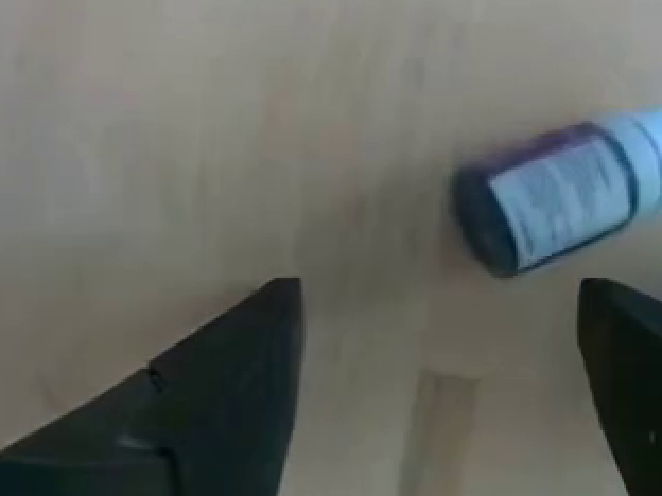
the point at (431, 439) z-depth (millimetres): 117
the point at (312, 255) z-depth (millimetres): 112
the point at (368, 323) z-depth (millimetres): 114
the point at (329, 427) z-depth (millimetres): 115
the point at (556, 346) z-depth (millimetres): 119
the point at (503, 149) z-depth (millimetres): 114
